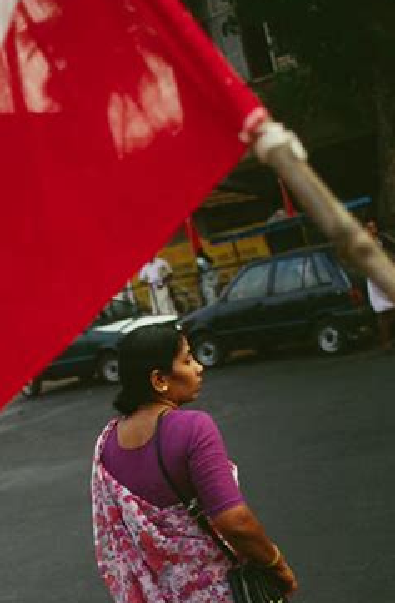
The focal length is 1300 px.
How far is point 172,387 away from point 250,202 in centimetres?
3110

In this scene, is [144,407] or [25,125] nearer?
[25,125]

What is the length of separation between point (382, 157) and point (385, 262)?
77.2 ft

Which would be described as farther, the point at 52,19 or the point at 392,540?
the point at 392,540

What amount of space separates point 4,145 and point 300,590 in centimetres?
465

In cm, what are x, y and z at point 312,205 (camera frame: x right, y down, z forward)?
(16, -13, 183)

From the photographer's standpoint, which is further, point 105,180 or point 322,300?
point 322,300

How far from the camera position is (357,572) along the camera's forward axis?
6753 mm

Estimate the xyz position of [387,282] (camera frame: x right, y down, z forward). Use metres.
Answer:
(0.26, -0.03, 1.78)

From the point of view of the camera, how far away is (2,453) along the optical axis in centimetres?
1438

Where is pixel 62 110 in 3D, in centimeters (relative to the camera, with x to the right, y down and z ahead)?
(-25, -35, 241)

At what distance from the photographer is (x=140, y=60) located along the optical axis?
2.34 metres

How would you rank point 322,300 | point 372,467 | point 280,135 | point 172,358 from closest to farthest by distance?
point 280,135 < point 172,358 < point 372,467 < point 322,300

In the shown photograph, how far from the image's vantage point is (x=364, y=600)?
623 centimetres

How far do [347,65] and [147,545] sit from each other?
74.4 feet

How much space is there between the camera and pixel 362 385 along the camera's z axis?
536 inches

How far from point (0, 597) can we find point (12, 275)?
5.62m

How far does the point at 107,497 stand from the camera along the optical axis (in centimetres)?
382

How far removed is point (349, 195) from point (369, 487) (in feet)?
78.7

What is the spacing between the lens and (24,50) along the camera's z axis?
94.6 inches

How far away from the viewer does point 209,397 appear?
15.6 m

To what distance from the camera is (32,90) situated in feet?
7.90

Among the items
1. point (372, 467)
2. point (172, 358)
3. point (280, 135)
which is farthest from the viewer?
point (372, 467)
